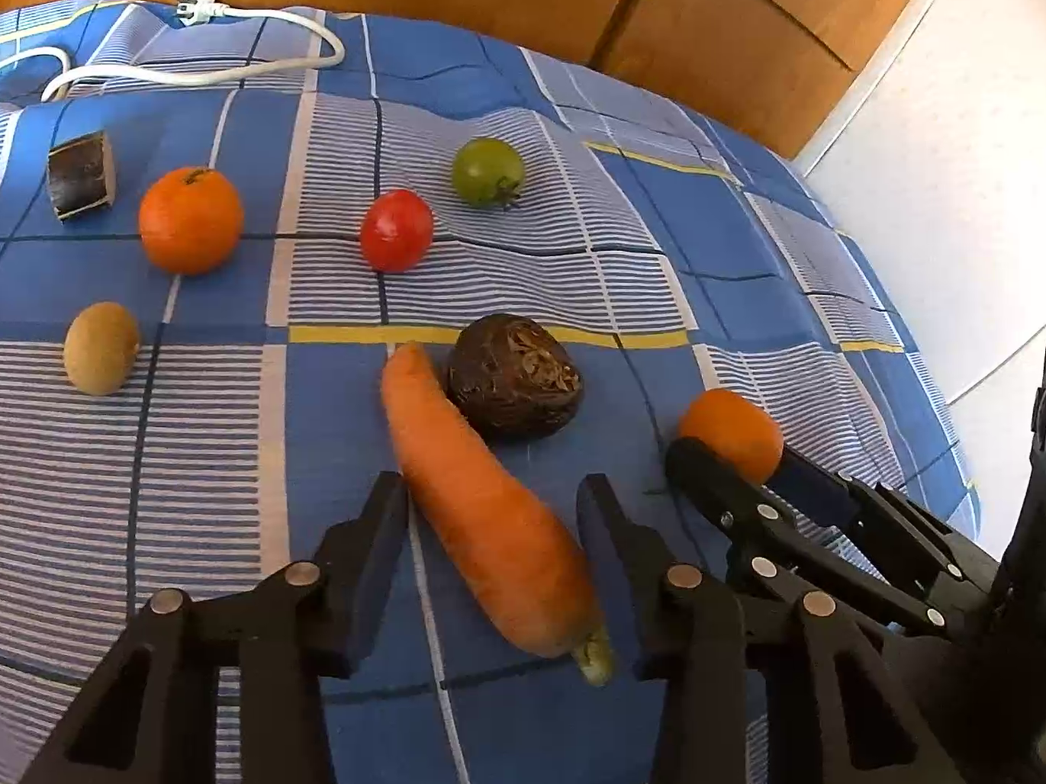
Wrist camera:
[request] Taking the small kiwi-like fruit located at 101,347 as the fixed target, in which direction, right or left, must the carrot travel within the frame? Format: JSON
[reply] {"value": "left"}
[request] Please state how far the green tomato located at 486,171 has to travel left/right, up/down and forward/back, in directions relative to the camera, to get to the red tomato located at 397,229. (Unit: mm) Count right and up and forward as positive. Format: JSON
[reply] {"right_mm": -29, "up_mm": -35, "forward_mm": -35}
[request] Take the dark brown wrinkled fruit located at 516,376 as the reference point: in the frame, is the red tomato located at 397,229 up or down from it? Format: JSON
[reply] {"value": "up"}
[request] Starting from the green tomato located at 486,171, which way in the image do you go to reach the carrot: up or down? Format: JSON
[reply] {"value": "down"}
